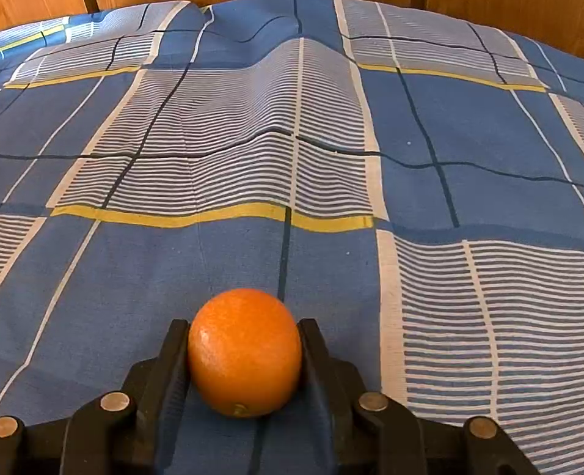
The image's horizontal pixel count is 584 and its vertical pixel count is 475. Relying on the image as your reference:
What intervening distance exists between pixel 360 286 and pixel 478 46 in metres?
0.279

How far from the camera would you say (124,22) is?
0.330 metres

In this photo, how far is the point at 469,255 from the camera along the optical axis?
0.485 ft

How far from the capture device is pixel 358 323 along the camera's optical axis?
0.126m

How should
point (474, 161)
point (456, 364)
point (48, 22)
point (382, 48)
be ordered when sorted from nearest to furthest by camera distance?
1. point (456, 364)
2. point (474, 161)
3. point (382, 48)
4. point (48, 22)

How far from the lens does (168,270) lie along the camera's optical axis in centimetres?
14.4

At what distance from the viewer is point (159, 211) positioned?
166mm

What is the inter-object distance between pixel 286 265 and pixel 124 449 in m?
0.092

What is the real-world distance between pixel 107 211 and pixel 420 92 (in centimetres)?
20.9

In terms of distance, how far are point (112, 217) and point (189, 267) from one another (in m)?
0.054

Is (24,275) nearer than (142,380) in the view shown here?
No

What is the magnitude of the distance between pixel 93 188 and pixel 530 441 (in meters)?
0.226

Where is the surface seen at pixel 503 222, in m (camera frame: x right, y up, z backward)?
(0.102, 0.007, -0.160)

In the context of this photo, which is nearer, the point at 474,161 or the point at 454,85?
the point at 474,161

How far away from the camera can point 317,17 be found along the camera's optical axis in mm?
294

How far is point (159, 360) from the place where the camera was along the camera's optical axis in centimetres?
9.2

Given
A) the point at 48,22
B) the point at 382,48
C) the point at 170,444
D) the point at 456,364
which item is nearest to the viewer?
the point at 170,444

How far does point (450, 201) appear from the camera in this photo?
16.8 centimetres

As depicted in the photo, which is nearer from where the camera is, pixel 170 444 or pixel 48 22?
pixel 170 444

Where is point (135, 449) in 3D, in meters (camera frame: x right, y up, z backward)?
(-0.031, -0.044, -0.064)

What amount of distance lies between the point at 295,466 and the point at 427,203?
124 millimetres

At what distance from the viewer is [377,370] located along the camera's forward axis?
0.374 ft

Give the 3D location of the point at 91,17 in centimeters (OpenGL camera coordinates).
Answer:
(-23.9, 27.4, -35.7)
